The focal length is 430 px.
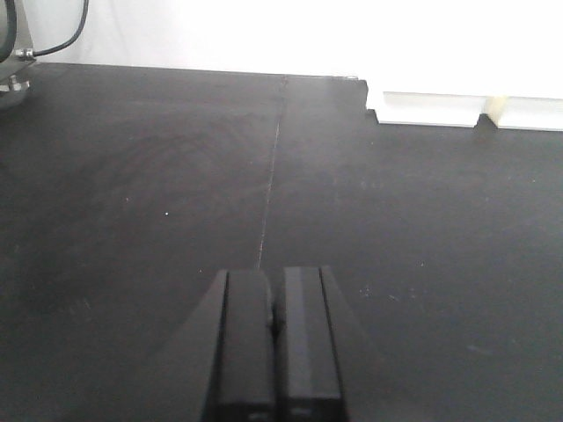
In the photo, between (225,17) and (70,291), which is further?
(225,17)

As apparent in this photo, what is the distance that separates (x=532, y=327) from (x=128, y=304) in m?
0.28

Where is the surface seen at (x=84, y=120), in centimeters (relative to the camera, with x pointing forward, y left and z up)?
(57.8, 24.9, 9.5)

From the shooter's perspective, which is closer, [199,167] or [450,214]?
[450,214]

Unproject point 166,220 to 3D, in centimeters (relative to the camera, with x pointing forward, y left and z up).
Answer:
(39.8, 9.7, -2.5)

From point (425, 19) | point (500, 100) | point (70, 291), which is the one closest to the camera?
point (70, 291)

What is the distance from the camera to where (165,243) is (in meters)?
0.37

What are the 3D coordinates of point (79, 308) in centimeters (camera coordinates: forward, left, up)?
(30.9, 13.6, -8.2)

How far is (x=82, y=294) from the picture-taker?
1.051 ft

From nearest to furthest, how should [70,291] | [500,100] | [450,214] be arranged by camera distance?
[70,291] < [450,214] < [500,100]

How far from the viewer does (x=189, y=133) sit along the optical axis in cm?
55.6

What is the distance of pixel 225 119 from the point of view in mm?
595

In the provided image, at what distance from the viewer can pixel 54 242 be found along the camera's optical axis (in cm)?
36.9

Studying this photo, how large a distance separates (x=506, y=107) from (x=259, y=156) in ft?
1.08

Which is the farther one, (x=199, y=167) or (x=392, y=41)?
(x=392, y=41)

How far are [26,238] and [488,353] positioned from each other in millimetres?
364

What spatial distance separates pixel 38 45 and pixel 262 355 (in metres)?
0.88

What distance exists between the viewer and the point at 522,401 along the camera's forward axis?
0.846 ft

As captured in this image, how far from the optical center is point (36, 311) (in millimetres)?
305

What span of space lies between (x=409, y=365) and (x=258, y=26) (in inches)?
24.47

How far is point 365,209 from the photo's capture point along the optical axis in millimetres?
419

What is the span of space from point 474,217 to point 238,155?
0.844 ft

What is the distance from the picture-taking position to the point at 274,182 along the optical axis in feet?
1.50
